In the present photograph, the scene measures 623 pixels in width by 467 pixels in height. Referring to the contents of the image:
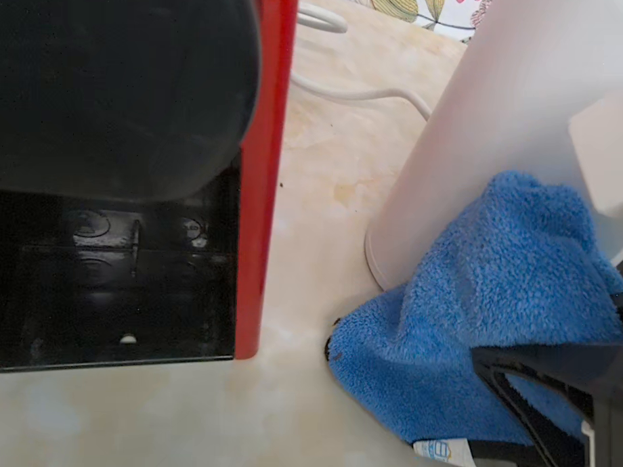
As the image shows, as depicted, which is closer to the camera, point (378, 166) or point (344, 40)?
point (378, 166)

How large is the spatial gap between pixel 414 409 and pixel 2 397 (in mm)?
161

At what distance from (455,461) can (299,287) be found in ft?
0.39

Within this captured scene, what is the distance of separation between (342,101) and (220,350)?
0.725ft

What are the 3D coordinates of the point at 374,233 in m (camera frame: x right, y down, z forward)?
(0.038, 0.000, 0.268)

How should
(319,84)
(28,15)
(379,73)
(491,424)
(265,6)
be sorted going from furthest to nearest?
(379,73) > (319,84) > (491,424) > (265,6) > (28,15)

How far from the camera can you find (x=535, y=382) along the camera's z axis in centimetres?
13.9

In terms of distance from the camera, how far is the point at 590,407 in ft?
0.38

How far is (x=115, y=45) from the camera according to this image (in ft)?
0.28

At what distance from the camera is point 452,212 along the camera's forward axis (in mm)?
205

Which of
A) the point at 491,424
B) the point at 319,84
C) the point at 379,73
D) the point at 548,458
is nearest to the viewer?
the point at 548,458

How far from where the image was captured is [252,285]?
0.18 m

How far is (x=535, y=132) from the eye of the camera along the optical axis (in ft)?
0.54

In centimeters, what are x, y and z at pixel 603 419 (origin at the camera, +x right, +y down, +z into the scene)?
(8.0, 4.8, 10.7)

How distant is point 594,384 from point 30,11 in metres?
0.14

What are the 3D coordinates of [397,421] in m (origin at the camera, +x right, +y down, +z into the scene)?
(0.041, 0.083, 0.206)

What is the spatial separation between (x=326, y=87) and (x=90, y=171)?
0.29 meters

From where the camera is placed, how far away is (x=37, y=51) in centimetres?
8.5

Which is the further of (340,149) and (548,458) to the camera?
(340,149)

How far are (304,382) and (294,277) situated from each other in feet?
0.19

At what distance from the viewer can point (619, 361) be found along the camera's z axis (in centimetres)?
11.3

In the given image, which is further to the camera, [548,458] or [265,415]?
[265,415]

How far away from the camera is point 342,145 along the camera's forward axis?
0.34m
